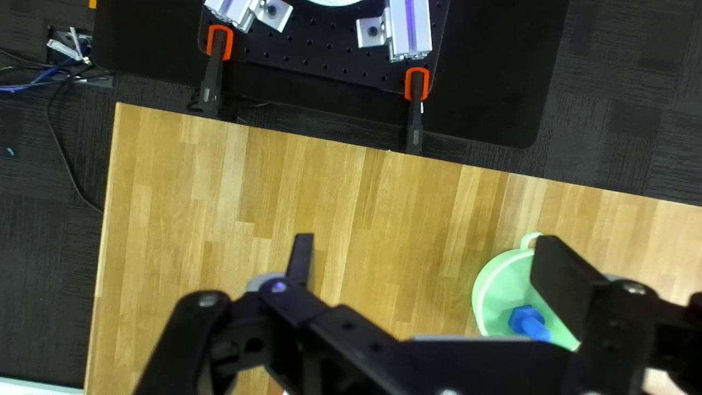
The extra depth of the surface at (673,80) over the surface at (526,315) is 0.72 meters.
As far as I can tell, the surface at (656,102) is 1.30 meters from the camera.
The picture puts the surface at (401,178) at a depth of 0.56 meters.
